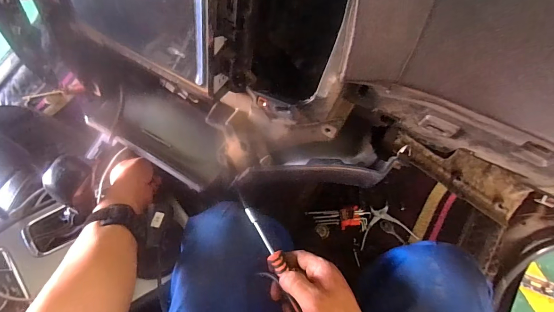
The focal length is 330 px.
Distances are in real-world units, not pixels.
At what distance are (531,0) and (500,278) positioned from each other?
31.62 inches

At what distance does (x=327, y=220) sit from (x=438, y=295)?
482mm

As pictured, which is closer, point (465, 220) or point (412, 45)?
point (412, 45)

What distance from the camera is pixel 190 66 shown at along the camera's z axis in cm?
31.7

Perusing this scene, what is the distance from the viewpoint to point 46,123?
910 mm

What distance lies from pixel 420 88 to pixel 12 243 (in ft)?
1.836

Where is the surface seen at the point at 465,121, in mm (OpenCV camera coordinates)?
(165, -30, 286)

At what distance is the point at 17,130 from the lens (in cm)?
87.9

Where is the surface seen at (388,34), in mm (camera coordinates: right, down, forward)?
(84, -91, 245)

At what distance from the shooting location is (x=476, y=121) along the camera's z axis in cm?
28.1

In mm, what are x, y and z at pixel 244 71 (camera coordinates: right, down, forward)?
(-33, -85, 330)

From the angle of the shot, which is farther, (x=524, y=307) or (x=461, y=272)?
(x=524, y=307)

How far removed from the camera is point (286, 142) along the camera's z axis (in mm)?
369

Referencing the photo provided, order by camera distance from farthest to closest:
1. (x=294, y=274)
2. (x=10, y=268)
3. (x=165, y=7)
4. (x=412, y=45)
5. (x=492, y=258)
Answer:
1. (x=492, y=258)
2. (x=10, y=268)
3. (x=294, y=274)
4. (x=165, y=7)
5. (x=412, y=45)

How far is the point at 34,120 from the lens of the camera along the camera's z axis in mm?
901

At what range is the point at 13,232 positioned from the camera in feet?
1.549

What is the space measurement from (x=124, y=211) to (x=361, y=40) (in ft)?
1.167

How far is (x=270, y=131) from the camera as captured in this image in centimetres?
36.5

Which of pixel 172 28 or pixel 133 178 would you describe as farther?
pixel 133 178

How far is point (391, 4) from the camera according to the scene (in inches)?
9.01

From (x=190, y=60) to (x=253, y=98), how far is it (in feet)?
0.230

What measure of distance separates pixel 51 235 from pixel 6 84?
70.3 cm

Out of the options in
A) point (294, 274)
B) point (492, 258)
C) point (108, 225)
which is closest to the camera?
point (294, 274)
